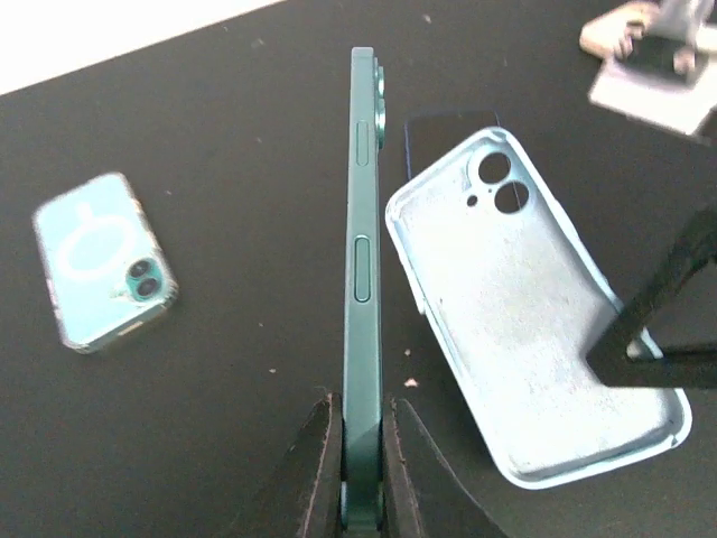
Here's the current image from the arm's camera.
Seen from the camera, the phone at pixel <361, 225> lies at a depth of 10.0 centimetres.
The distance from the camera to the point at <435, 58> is 40.6 centimetres.
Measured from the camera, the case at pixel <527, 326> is 19.4 centimetres away.
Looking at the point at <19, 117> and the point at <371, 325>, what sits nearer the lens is the point at <371, 325>.
